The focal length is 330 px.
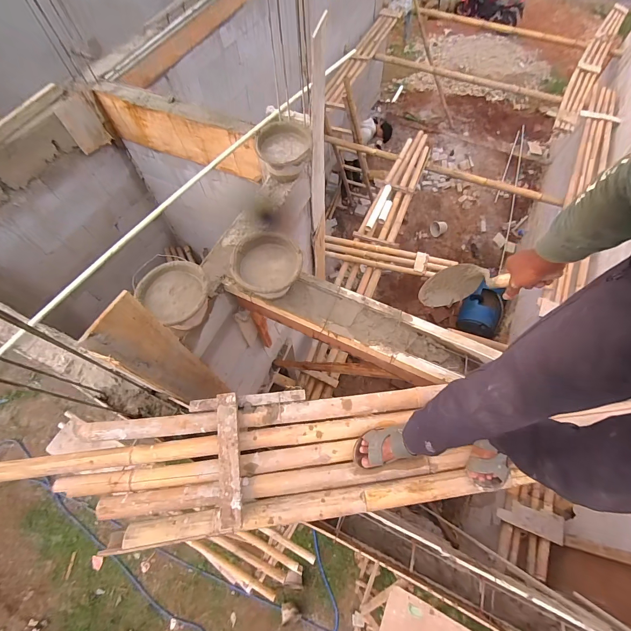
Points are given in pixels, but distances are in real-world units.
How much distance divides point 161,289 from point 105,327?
0.336 metres

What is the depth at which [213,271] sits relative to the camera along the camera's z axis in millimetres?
1357

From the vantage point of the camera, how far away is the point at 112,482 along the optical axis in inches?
39.05

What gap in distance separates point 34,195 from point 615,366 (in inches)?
108.44

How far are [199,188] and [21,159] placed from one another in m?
0.990

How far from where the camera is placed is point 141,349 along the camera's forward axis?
104.3 cm

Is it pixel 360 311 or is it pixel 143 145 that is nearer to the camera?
pixel 360 311

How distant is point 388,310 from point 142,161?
227.1 centimetres

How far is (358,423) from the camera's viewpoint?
103.9cm

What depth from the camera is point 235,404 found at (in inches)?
39.86

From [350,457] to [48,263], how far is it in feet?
7.711

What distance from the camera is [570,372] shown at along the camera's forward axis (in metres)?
0.462

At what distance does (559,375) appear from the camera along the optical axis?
1.557 feet

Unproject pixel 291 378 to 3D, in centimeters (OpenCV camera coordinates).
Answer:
(-20.7, 54.8, 283.3)

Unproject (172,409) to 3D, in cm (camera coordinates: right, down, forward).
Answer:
(-50.7, 33.2, 115.6)

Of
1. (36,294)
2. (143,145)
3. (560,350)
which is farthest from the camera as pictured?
(143,145)

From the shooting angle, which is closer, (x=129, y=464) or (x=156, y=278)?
(x=129, y=464)

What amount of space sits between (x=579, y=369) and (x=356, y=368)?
1.308 meters

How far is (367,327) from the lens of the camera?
123.2 centimetres

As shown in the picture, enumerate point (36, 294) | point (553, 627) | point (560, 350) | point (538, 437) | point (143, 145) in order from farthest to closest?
1. point (143, 145)
2. point (36, 294)
3. point (553, 627)
4. point (538, 437)
5. point (560, 350)

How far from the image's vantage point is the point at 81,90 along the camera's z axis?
197.4 centimetres

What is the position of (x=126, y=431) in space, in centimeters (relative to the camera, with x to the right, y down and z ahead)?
(-59.0, 36.1, 101.7)

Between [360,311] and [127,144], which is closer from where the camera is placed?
[360,311]
